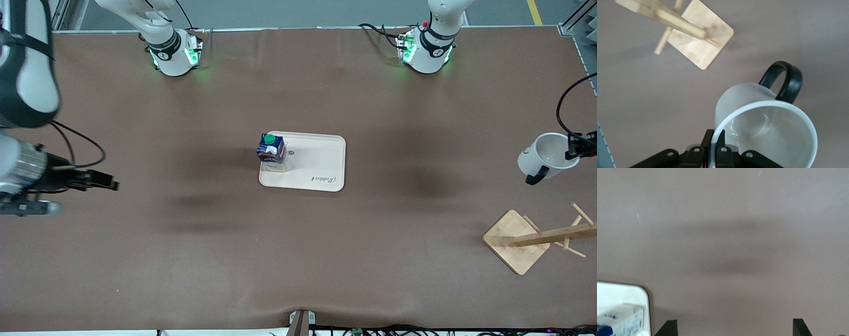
lateral and vertical gripper move to the carton near (605, 331) (inches): left 11.8, down 5.7
forward distance from the gripper tips along the approach axis to the carton near (605, 331) (inches): 9.8
